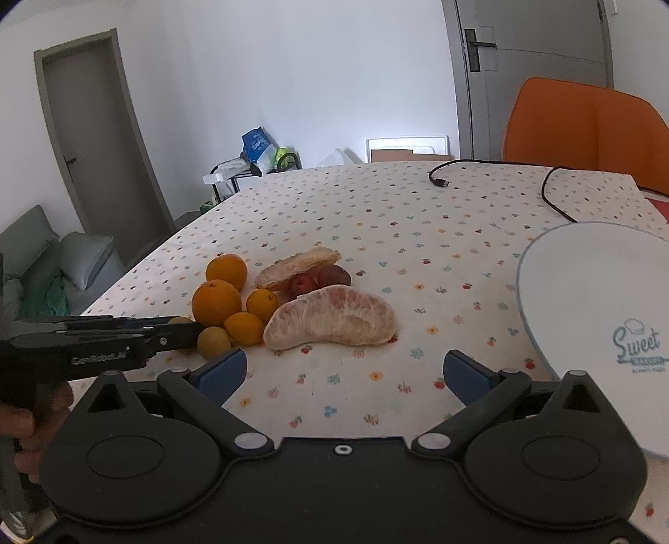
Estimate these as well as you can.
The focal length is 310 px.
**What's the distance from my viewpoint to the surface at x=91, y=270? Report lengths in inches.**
45.6

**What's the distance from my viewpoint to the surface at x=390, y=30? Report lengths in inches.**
48.3

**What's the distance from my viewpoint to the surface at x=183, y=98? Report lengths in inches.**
73.7

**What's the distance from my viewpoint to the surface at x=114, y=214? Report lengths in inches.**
79.0

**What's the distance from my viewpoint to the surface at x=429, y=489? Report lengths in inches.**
1.7

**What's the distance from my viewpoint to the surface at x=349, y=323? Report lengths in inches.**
7.8

